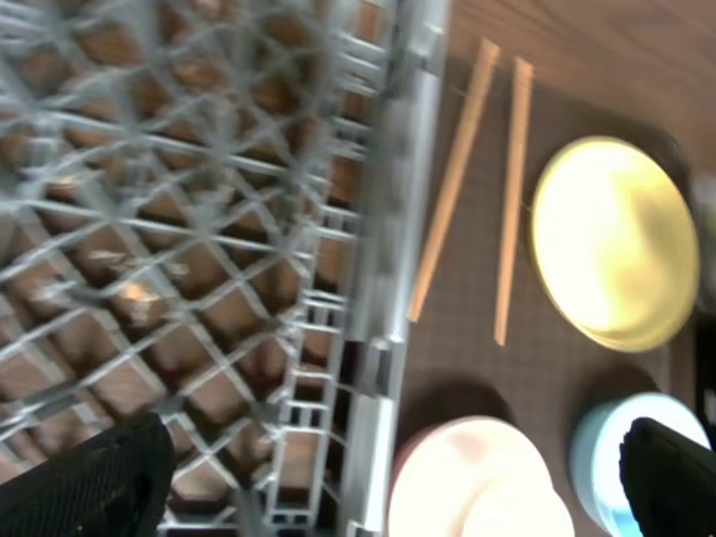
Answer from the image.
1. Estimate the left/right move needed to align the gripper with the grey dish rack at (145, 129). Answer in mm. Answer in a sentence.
I need to move sideways to line up with the grey dish rack at (145, 129), and the move is 159 mm to the left.
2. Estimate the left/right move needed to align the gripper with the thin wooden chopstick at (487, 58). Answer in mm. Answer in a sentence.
I need to move sideways to line up with the thin wooden chopstick at (487, 58), and the move is 79 mm to the right.
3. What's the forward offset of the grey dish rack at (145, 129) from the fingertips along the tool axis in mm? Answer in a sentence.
Along the tool axis, the grey dish rack at (145, 129) sits beyond the tool tip by 242 mm.
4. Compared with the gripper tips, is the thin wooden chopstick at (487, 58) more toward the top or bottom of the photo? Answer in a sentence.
The thin wooden chopstick at (487, 58) is closer to the top edge than the gripper tips.
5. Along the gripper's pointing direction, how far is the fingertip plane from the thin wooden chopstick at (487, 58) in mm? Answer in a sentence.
The remaining forward travel before the fingers are even with the thin wooden chopstick at (487, 58) is 392 mm.
